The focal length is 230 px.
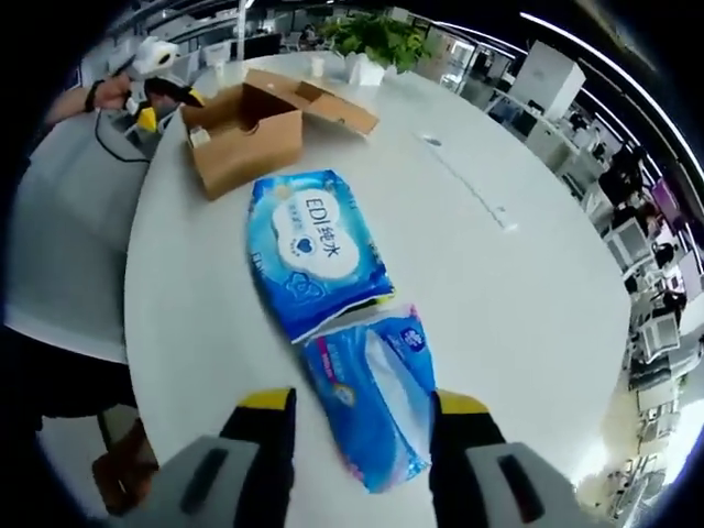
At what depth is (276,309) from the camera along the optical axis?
177 millimetres

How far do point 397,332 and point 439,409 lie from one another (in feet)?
0.26

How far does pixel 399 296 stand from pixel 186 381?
23.8 cm

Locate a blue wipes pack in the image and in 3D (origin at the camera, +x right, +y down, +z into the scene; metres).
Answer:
[314,248], at (-0.043, -0.031, 0.205)

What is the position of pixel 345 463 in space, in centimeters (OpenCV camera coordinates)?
(-1.4, 15.8, 15.7)

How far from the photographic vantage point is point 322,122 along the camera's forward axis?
396 mm

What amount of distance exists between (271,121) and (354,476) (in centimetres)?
40.1

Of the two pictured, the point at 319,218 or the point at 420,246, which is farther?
the point at 420,246

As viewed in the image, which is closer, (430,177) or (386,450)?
(386,450)

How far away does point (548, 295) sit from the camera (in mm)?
286

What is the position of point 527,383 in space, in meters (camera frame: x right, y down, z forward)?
(0.207, 0.126, 0.215)

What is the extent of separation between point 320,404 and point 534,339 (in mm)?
279

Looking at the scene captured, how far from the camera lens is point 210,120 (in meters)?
0.34

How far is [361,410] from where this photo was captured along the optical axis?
5.29 inches

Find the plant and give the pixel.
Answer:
(380, 39)

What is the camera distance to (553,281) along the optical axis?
1.000ft

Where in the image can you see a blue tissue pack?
(380, 391)

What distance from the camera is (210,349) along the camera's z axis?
18.2 centimetres

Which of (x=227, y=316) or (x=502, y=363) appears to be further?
(x=502, y=363)

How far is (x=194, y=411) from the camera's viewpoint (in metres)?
0.15

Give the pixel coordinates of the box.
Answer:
[248,127]
